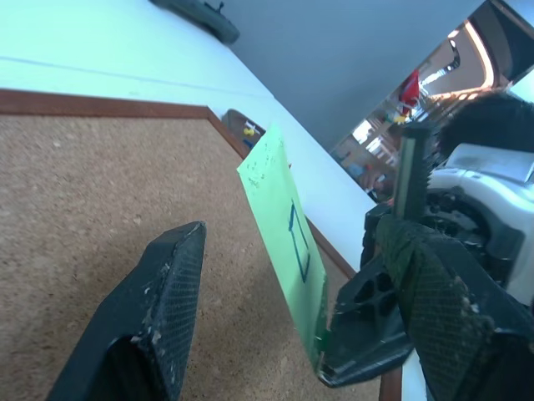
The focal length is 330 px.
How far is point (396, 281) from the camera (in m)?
0.10
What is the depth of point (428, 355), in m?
0.08
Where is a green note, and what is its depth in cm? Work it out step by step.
Position in the image: (264, 171)
Endpoints: (257, 144), (321, 345)
Size in the image = √((321 - 257)² + (345 - 144)²) = 211 px
Actual size ≈ 6.6 cm
Depth = focal length × actual size / size in the image = 330 × 6.6 / 211 = 10.3 cm
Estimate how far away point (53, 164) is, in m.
0.16
